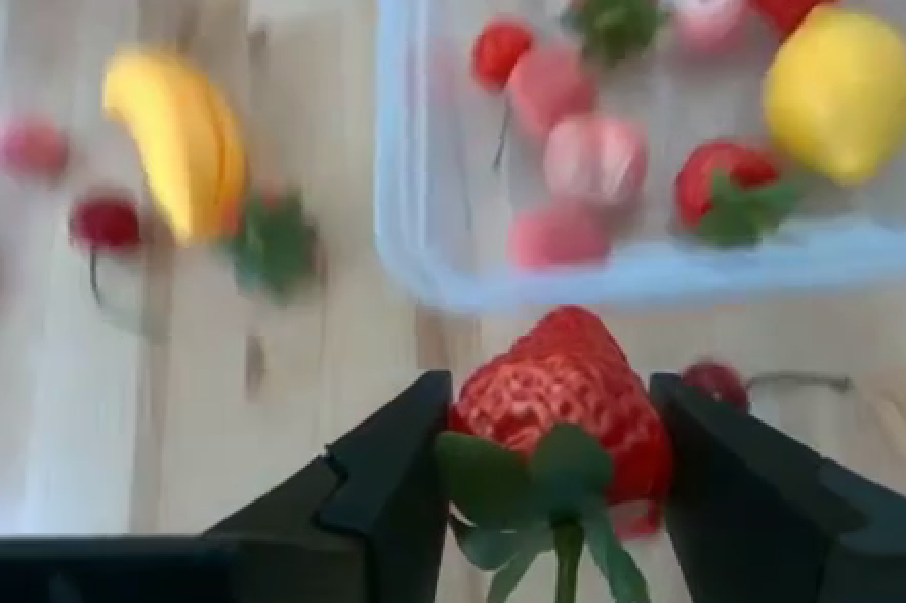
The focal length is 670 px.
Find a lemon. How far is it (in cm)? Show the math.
Position in the image: (841, 93)
Opposite edges: (786, 45), (902, 142)
Size in the image = sqrt((902 - 786)**2 + (142 - 45)**2) = 151 px
True size ~ 4.4 cm
Distance from the camera = focal length * true size / size in the image = 670 * 4.4 / 151 = 19.5 cm
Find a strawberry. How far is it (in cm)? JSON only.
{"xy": [560, 409], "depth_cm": 8.7}
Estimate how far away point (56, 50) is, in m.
0.313
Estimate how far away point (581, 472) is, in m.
0.085
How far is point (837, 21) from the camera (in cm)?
19.5
